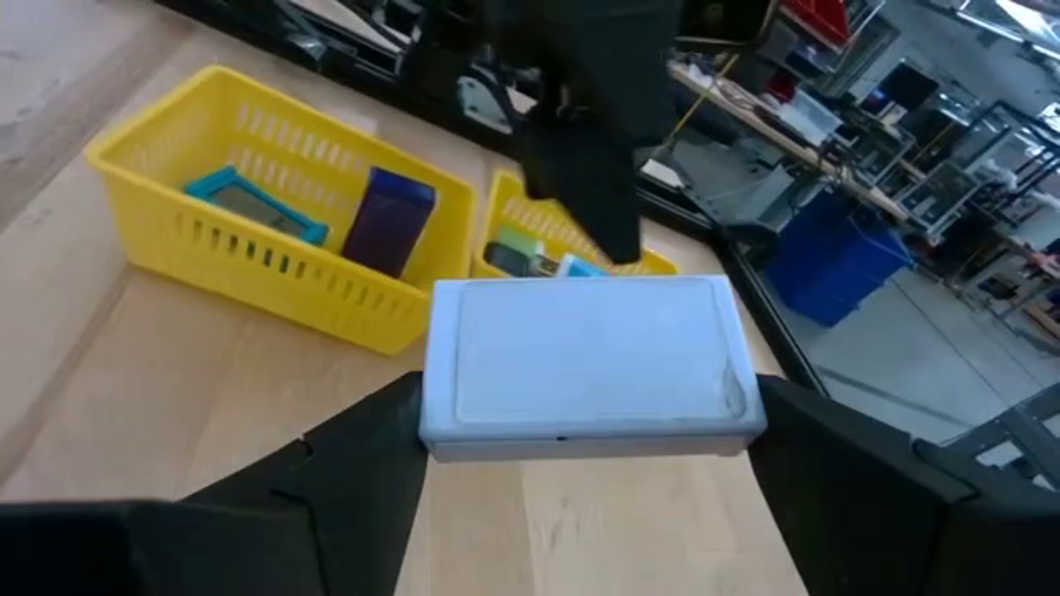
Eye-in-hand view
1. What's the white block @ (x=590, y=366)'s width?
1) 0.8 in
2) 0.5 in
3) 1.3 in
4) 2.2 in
3)
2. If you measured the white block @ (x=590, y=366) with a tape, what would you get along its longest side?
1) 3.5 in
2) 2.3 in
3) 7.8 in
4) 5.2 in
2)
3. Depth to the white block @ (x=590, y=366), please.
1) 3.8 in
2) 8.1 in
1)
